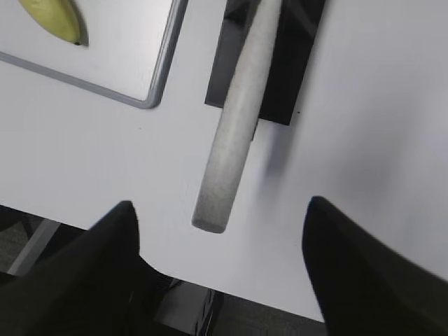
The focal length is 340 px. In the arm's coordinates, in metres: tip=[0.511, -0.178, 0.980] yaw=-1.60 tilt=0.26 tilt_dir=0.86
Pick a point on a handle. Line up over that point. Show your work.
Handle: pixel (239, 120)
Where the gripper would land: (240, 180)
Offset right in the picture ≈ -0.002 m
Offset up in the picture ≈ 0.029 m
Picture right, in the arm's axes = (cos(yaw), sin(yaw)) = (cos(-1.60), sin(-1.60)) = (-0.029, -1.000)
Picture up, in the arm's axes = (-sin(yaw), cos(yaw)) = (1.000, -0.029)
Move = offset right × picture right + offset up × picture up = -0.002 × (-0.029, -1.000) + 0.029 × (1.000, -0.029) = (0.029, 0.001) m
Goal = tip + move = (0.511, -0.178) + (0.029, 0.001) = (0.540, -0.177) m
Distance to move = √(0.029² + 0.001²) = 0.029 m
Lined up already (within 0.02 m)? 0.029 ≥ 0.02, so no
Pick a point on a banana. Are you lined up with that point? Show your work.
Banana: pixel (54, 14)
Where the gripper would land: (240, 180)
Offset right in the picture ≈ -0.164 m
Offset up in the picture ≈ 0.092 m
Picture right, in the arm's axes = (cos(yaw), sin(yaw)) = (cos(-1.60), sin(-1.60)) = (-0.029, -1.000)
Picture up, in the arm's axes = (-sin(yaw), cos(yaw)) = (1.000, -0.029)
Move = offset right × picture right + offset up × picture up = -0.164 × (-0.029, -1.000) + 0.092 × (1.000, -0.029) = (0.097, 0.161) m
Goal = tip + move = (0.511, -0.178) + (0.097, 0.161) = (0.608, -0.017) m
Distance to move = √(0.097² + 0.161²) = 0.188 m
Lined up (within 0.02 m)? 0.188 ≥ 0.02, so no
